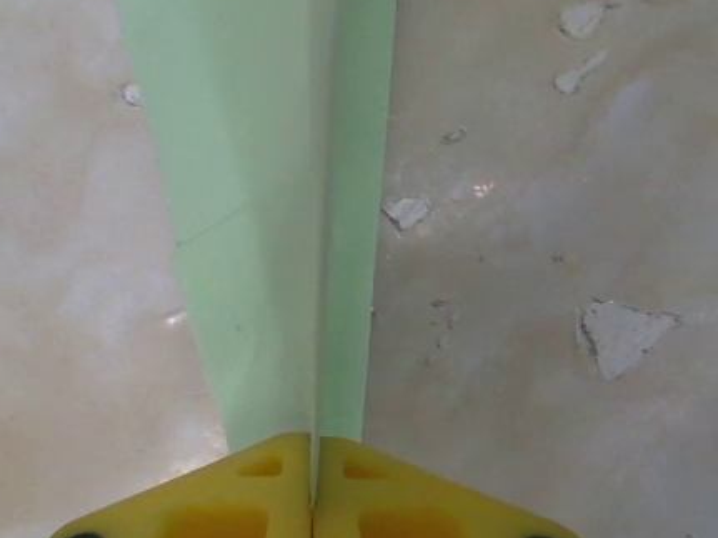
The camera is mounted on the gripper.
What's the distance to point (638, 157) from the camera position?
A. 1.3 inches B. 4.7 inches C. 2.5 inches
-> B
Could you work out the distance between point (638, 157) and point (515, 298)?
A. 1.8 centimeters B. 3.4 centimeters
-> B
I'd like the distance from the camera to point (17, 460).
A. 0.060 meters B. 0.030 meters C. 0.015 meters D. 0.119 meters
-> D
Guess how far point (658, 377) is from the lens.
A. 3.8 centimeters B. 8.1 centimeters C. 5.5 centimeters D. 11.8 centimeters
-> D
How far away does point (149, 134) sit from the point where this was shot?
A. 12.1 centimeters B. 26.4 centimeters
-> A
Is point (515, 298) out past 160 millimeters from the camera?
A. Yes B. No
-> B
